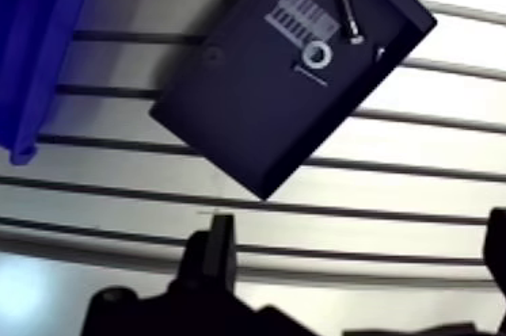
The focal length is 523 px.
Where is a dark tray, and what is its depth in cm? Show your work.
Location: (254, 121)
Endpoints: (232, 10), (348, 114)
Size in the image = √((348 - 232)² + (114 - 10)²) = 156 px
Real size ≈ 12.6 cm
Depth = focal length · real size / size in the image = 523 · 12.6 / 156 = 42.2 cm
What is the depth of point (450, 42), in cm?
41.4
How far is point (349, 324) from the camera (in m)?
0.537
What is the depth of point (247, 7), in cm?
40.0
